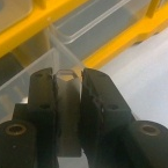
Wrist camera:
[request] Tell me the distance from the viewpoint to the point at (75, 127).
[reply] 93 millimetres
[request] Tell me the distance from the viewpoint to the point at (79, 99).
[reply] 95 millimetres
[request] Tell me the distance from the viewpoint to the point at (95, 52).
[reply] 233 millimetres
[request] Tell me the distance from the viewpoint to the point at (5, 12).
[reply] 120 millimetres
